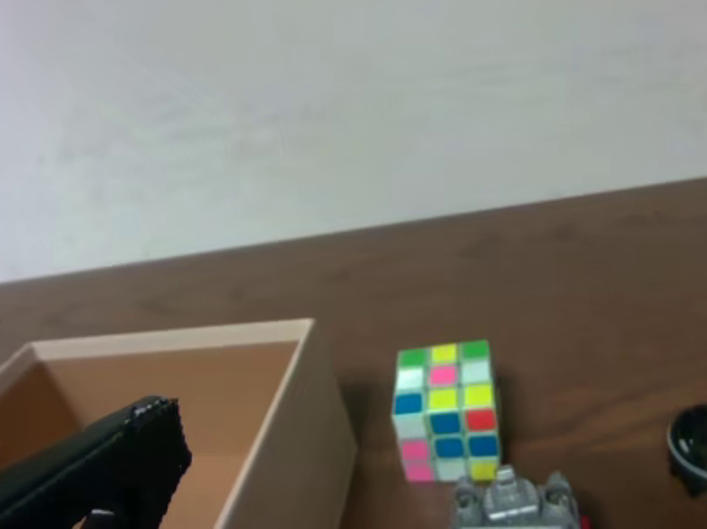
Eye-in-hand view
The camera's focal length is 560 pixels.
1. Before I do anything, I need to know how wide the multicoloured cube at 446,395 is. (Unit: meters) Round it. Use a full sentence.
The multicoloured cube at 446,395 is roughly 0.05 m across.
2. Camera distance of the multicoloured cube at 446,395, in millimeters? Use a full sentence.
The range from the camera to the multicoloured cube at 446,395 is 298 mm.
